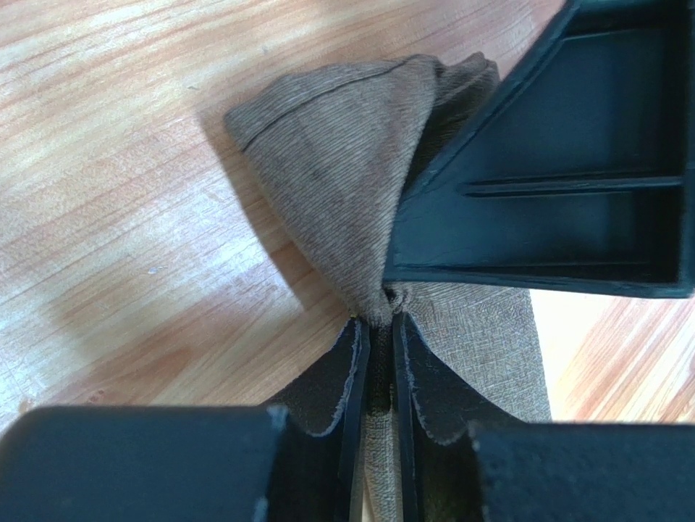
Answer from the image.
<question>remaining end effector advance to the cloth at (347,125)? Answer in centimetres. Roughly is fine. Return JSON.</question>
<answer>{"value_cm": 3}</answer>
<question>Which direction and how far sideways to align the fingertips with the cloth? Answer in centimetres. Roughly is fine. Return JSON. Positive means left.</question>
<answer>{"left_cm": 1}</answer>
